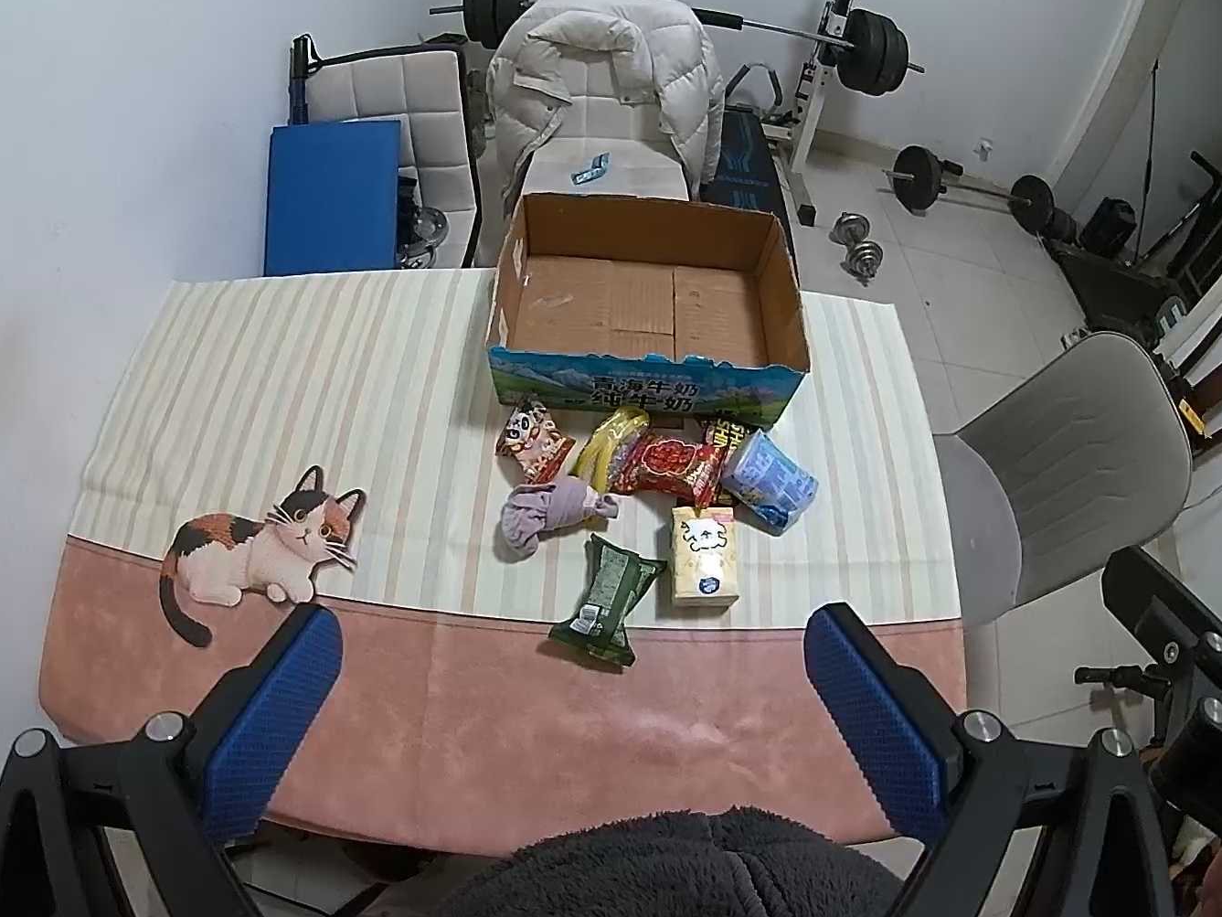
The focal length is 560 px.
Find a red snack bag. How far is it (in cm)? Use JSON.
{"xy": [677, 466], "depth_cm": 53.5}
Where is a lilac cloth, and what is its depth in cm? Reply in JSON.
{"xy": [560, 504], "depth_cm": 52.0}
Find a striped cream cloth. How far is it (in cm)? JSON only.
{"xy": [250, 384], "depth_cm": 62.9}
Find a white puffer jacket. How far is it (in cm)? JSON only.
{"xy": [657, 46], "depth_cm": 109.2}
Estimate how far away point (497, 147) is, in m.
1.365
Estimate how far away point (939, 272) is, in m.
1.688
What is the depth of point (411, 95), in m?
0.965
